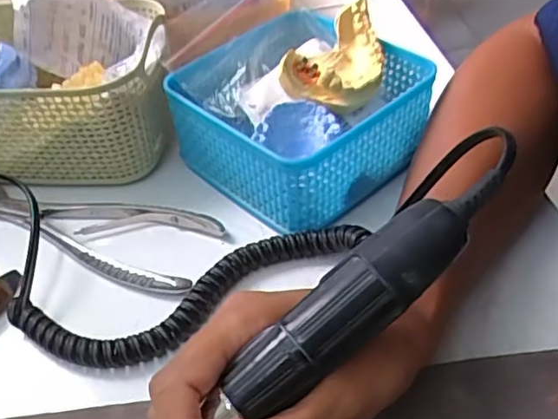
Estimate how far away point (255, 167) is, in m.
0.361
